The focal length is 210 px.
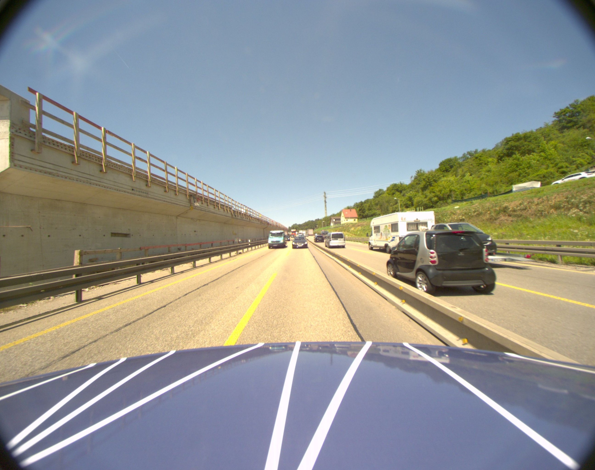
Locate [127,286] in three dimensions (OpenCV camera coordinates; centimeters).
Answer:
(-629, 191, 771)

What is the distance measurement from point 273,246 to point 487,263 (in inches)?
875

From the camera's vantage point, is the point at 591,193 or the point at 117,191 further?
the point at 591,193

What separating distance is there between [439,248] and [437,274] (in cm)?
151

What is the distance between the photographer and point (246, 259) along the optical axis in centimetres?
1557

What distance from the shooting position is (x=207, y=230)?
71.4 ft

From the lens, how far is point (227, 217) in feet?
81.2

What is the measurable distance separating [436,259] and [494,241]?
3.75 ft

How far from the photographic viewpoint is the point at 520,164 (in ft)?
167

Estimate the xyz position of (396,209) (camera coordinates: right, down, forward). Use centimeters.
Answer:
(3612, -929, 7634)

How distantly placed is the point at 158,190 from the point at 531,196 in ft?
138

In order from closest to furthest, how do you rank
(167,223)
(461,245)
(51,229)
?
(461,245) < (51,229) < (167,223)

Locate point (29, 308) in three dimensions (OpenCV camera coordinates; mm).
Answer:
(-5364, 1483, 4191)

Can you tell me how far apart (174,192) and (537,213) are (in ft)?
123

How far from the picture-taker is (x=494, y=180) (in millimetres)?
51480

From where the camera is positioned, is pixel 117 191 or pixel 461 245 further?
pixel 117 191

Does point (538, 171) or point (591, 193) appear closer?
point (591, 193)

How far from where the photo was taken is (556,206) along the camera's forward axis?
2266cm

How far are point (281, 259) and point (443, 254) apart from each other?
11426 millimetres

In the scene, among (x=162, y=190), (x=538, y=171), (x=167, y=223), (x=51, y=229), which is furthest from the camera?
(x=538, y=171)

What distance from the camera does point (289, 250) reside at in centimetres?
2221

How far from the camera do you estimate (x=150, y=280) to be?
871 centimetres

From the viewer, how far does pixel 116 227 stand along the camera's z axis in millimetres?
11131
